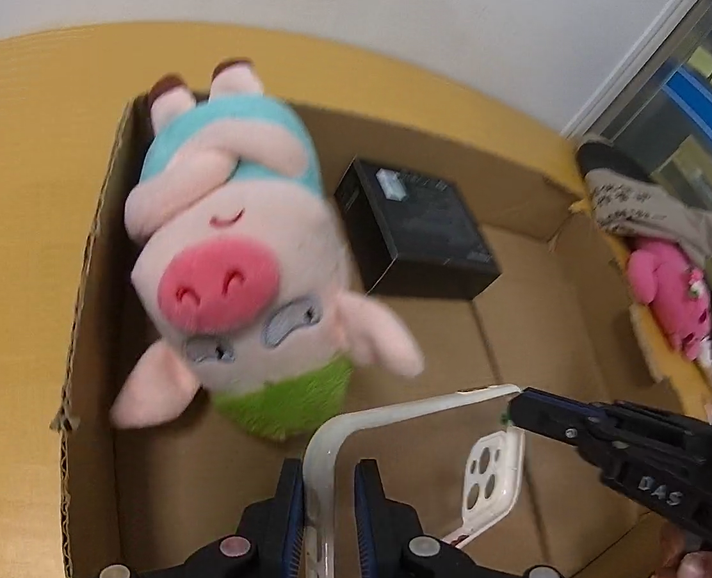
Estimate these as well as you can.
Distance of the spot at 252,118 from the lens?
=> 17.8 centimetres
How far is the open cardboard box at 91,308 located from the pink pig plush at 232,256?
=> 6.3 centimetres
Of the open cardboard box at 91,308 and the black carton at 417,231, which lies nearer to the camera?
=> the open cardboard box
am i right that the spot at 561,479 is further from camera than the pink pig plush at 232,256
=> yes
Give me the range from the camera to the spot at 448,156.
=> 33.1 centimetres
Work out how far the spot at 561,479 is from the black carton at 417,231.
=> 22.0 centimetres
Give me the depth of the spot at 45,227.
=> 21.3 centimetres
Which sits further from the lens, the spot at 264,233 or the spot at 77,393?
=> the spot at 264,233
